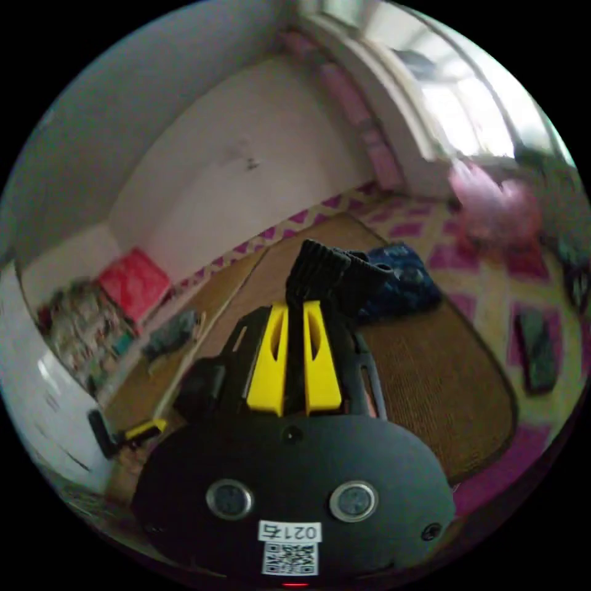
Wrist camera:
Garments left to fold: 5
I'd like to know the distance between the blue garment at (x=399, y=286) and point (x=400, y=215). Measure in cm. Answer in a sentence.
=> They're about 94.4 cm apart.
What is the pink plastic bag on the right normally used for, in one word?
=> Carrying
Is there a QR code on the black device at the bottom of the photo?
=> Yes, there is one.
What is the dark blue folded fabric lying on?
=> The brown mat.
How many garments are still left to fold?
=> There are 5 garments left to fold.
